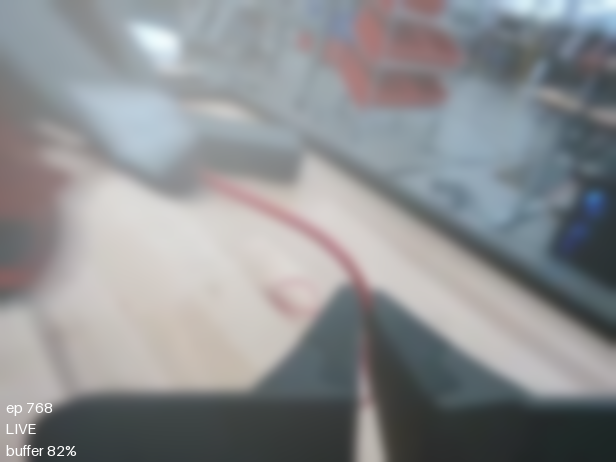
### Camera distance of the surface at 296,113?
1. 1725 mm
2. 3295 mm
2

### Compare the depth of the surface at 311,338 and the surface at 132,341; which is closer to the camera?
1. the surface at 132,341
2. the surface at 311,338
2

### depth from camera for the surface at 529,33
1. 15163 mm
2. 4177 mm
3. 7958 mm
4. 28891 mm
2

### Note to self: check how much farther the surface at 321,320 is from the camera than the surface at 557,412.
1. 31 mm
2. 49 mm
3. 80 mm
2

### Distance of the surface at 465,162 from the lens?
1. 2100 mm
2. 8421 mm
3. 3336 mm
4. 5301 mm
3

